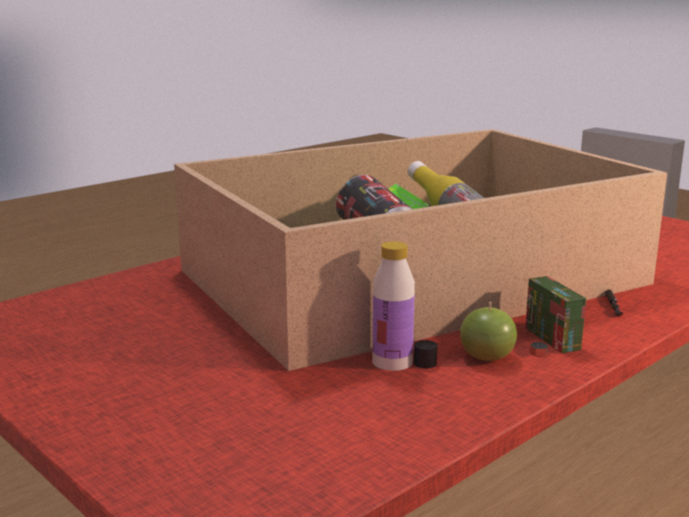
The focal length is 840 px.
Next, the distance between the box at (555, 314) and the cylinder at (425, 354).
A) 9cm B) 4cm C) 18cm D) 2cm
C)

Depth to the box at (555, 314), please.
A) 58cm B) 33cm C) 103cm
C)

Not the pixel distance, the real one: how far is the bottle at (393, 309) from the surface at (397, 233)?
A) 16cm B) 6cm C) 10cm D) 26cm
C)

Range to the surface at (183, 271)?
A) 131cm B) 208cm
A)

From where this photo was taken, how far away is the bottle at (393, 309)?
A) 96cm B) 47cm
A)

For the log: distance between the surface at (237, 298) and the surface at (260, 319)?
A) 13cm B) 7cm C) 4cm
B)

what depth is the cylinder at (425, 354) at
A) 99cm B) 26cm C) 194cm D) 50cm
A)

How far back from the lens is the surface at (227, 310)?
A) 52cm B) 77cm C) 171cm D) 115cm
D)

